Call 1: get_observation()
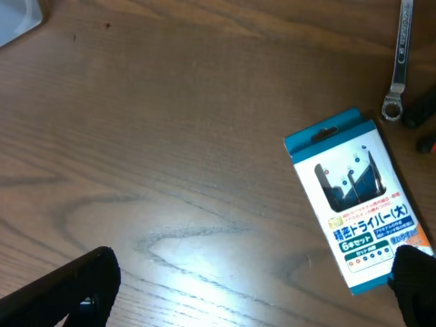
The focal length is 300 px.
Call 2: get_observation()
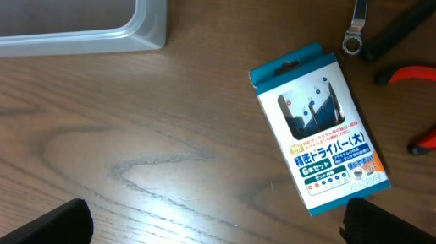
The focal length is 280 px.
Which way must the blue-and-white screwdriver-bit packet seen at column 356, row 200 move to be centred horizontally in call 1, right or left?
Left

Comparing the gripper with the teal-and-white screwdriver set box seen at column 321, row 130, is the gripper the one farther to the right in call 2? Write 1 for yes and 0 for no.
0

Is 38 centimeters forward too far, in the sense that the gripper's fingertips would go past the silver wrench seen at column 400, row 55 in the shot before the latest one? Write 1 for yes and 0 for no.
1

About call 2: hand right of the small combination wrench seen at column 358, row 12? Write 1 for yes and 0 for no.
0

